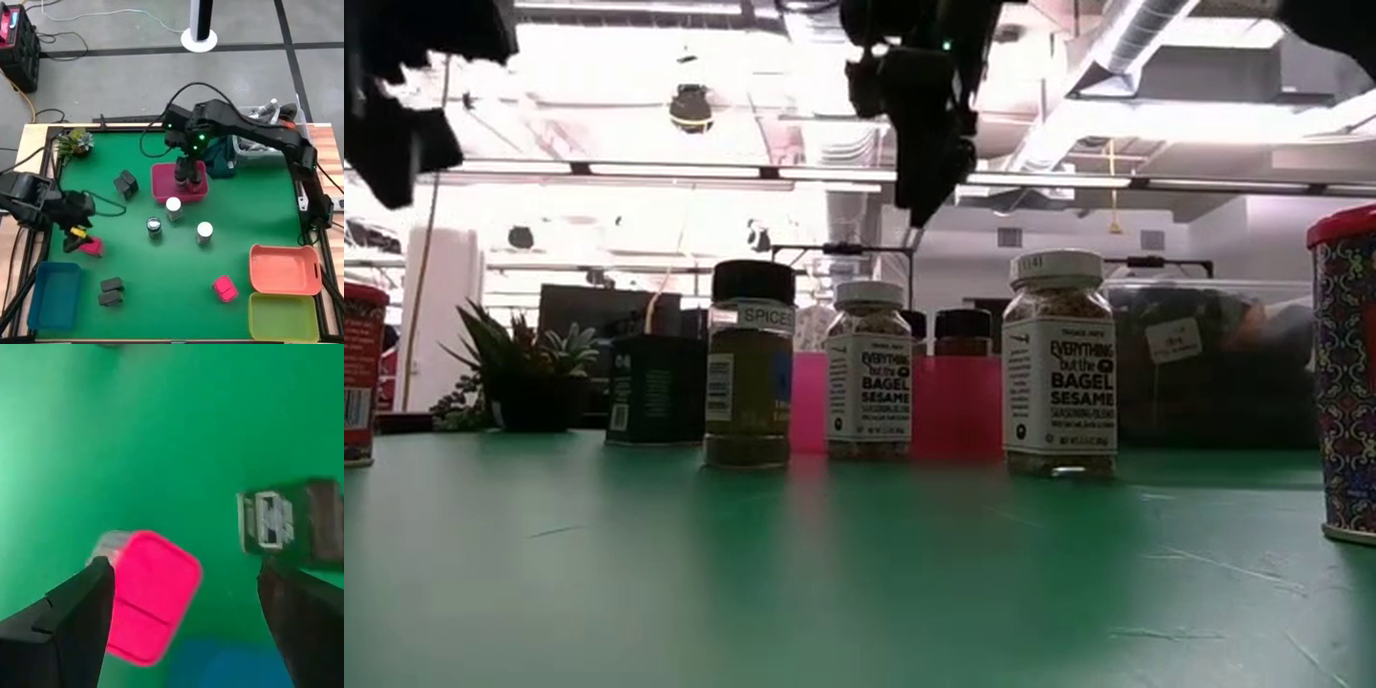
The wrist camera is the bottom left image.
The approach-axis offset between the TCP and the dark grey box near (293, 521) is 113 millimetres.
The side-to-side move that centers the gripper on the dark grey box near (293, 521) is 89 millimetres to the right.
